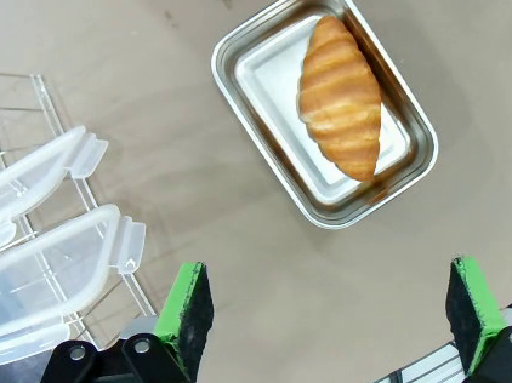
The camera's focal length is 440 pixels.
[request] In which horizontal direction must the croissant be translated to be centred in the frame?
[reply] left
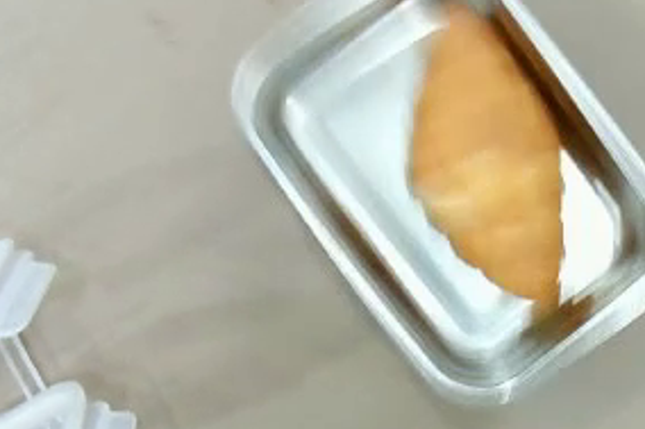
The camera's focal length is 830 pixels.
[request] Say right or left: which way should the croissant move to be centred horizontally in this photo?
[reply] left
